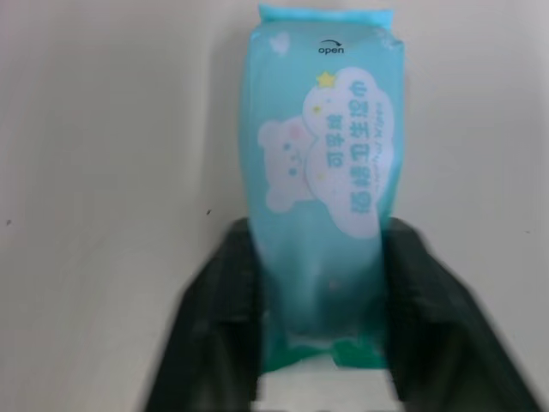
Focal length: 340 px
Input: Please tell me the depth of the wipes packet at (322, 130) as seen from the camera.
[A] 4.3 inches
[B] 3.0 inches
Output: B
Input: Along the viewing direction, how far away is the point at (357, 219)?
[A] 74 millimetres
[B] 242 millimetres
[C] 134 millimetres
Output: A
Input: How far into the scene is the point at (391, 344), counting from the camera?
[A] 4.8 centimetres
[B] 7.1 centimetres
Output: B
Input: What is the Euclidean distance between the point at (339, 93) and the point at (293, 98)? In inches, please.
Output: 0.4 inches
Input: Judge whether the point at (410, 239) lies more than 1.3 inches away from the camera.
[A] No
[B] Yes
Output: B
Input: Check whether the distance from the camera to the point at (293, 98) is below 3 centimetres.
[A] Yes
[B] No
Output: B
